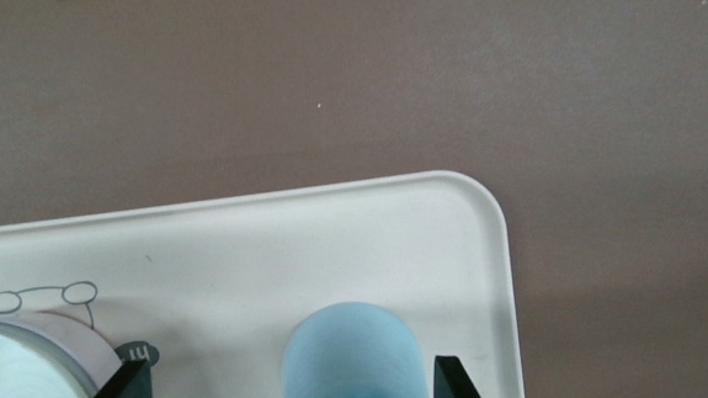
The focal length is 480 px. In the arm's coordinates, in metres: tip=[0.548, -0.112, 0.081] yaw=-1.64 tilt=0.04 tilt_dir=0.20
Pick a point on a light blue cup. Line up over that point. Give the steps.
Light blue cup: pixel (357, 385)
Where the gripper would land: (307, 296)
Error right in the image ≈ 0.022 m
Error up in the image ≈ -0.010 m
Image right, in the arm's axes = (cos(yaw), sin(yaw)) = (cos(-1.64), sin(-1.64)) = (-0.069, -0.998)
Image up, in the arm's axes = (-sin(yaw), cos(yaw)) = (0.998, -0.069)
Move = error right × image right + error up × image up = 0.022 × (-0.069, -0.998) + (-0.010) × (0.998, -0.069) = (-0.011, -0.021) m
Target = tip + move = (0.548, -0.112) + (-0.011, -0.021) = (0.537, -0.133) m
Distance to move = √((-0.011)² + (-0.021)²) = 0.024 m
Lined up already (within 0.02 m)? 0.024 ≥ 0.02, so no
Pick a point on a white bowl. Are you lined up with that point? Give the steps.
White bowl: pixel (1, 385)
Where the gripper would land: (307, 296)
Error right in the image ≈ -0.153 m
Error up in the image ≈ -0.038 m
Image right, in the arm's axes = (cos(yaw), sin(yaw)) = (cos(-1.64), sin(-1.64)) = (-0.069, -0.998)
Image up, in the arm's axes = (-sin(yaw), cos(yaw)) = (0.998, -0.069)
Move = error right × image right + error up × image up = -0.153 × (-0.069, -0.998) + (-0.038) × (0.998, -0.069) = (-0.027, 0.155) m
Target = tip + move = (0.548, -0.112) + (-0.027, 0.155) = (0.521, 0.043) m
Distance to move = √((-0.027)² + 0.155²) = 0.157 m
Lined up (within 0.02 m)? 0.157 ≥ 0.02, so no
